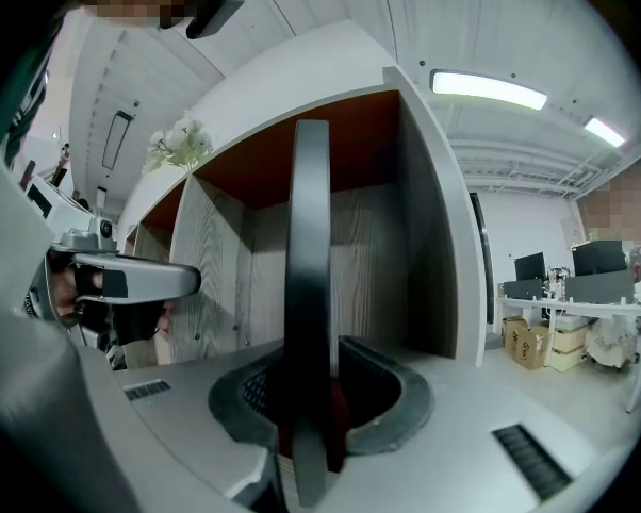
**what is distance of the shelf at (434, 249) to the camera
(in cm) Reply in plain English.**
The depth is 8.6 cm.

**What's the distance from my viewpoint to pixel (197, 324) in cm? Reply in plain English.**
The camera is 17.5 cm from pixel (197, 324).

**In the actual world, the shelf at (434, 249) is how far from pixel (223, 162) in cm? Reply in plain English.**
~22.9 cm

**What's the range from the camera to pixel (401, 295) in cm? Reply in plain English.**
Maybe 18.9 cm.

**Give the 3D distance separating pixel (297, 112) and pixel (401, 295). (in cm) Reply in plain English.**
The distance is about 22.7 cm.

